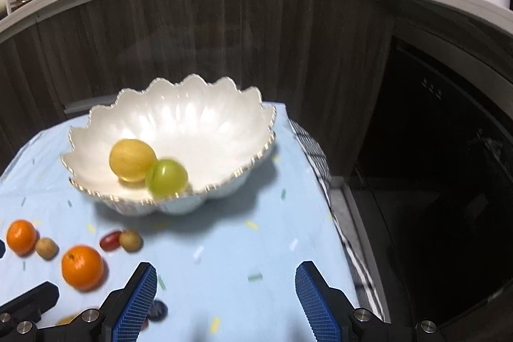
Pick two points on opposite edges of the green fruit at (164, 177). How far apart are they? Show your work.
Real size ≈ 4.5 cm
Edges: (146, 185), (186, 170)
Apparent size = √((186 − 146)² + (185 − 170)²) = 43 px
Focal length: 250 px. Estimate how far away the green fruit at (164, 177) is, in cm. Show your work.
Distance from the camera = focal length × real size ÷ apparent size = 250 × 4.5 ÷ 43 = 26.2 cm
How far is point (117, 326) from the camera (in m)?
0.067
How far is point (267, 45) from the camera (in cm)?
53.4
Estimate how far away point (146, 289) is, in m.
0.098
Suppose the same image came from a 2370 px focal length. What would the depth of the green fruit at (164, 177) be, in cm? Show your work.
Distance from the camera = focal length × real size ÷ apparent size = 2370 × 4.5 ÷ 43 = 248.0 cm
